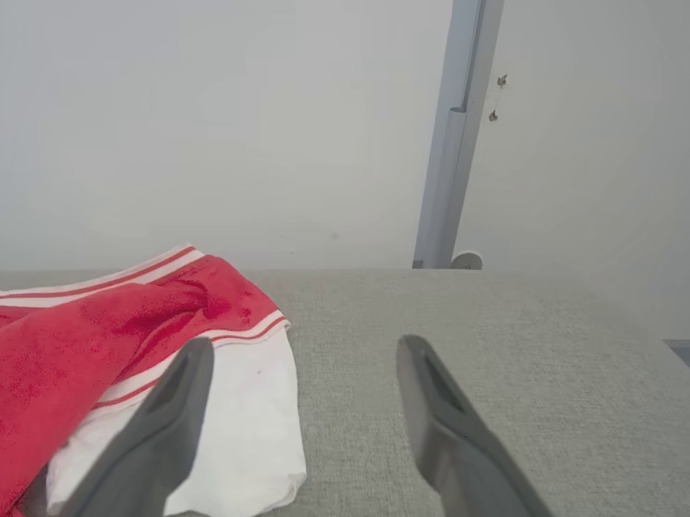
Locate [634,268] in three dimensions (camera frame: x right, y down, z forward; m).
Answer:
(0.390, 0.014, 0.655)

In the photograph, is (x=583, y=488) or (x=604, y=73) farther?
(x=604, y=73)

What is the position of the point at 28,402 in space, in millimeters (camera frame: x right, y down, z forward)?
(-153, 70, 202)

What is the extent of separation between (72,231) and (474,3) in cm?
48.9

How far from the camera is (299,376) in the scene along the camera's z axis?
0.877ft

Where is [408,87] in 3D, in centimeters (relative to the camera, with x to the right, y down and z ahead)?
(6.3, -17.4, 47.7)

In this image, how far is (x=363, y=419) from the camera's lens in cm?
24.5

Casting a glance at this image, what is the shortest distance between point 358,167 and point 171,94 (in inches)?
8.23

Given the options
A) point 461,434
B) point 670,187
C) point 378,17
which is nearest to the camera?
point 461,434

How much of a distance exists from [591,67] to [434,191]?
20.5 cm

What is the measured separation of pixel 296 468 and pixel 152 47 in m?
0.399

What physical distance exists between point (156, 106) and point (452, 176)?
1.091ft

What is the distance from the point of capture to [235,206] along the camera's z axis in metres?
0.506

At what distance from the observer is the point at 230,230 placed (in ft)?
1.705

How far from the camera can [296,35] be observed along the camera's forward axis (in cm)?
43.5

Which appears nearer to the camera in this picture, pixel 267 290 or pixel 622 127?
pixel 267 290

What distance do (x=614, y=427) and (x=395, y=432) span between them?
12.0 centimetres

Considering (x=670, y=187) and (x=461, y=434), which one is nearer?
(x=461, y=434)

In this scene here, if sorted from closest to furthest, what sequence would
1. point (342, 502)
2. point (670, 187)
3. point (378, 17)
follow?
point (342, 502) < point (378, 17) < point (670, 187)

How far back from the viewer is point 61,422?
204 millimetres

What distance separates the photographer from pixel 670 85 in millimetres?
536

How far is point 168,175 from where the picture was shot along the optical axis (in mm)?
480

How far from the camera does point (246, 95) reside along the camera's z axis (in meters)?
0.454
